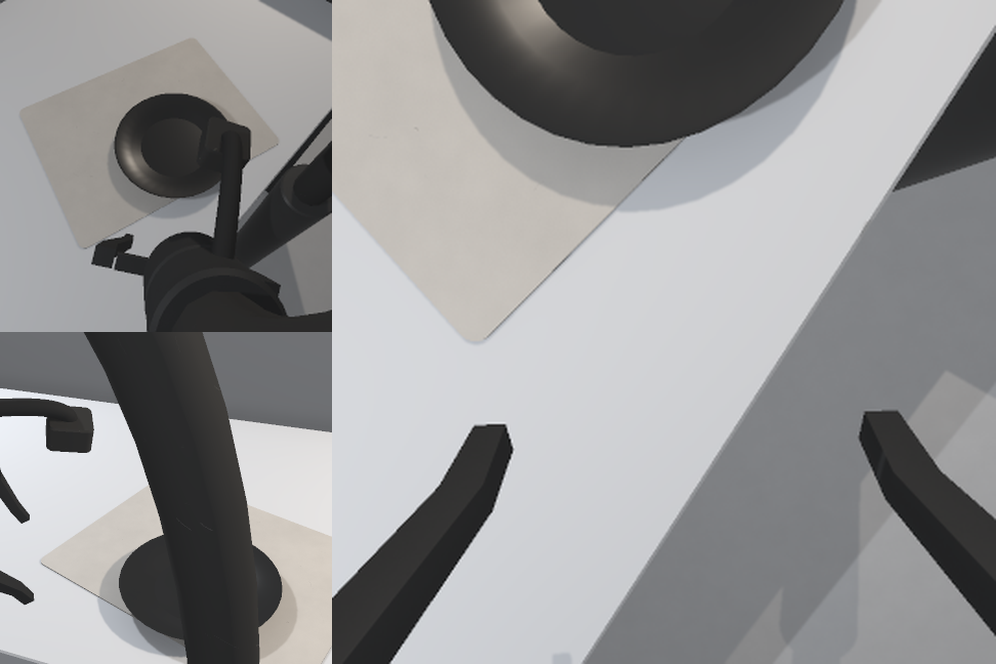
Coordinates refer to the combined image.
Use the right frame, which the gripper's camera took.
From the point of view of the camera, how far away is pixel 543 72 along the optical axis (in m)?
0.235

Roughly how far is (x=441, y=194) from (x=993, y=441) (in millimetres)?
1237

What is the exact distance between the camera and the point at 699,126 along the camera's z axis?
219mm

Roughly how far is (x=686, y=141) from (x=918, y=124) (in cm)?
10.2

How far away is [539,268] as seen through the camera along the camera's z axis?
0.873 feet

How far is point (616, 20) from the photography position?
0.232 metres

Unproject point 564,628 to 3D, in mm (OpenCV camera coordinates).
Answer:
(-60, 180, 308)

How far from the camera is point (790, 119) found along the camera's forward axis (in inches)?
9.12

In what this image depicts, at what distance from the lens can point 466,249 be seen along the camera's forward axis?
0.272 m

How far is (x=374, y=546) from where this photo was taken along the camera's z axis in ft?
1.064

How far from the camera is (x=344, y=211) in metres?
0.284

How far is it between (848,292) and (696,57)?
974 millimetres

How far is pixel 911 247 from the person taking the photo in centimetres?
107.6

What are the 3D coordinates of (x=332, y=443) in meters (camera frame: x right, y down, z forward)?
(-0.207, 0.070, 0.315)

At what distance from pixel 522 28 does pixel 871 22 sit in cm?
15.7

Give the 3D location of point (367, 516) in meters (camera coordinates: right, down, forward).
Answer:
(-0.188, 0.116, 0.321)

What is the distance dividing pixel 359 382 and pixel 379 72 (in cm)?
17.4
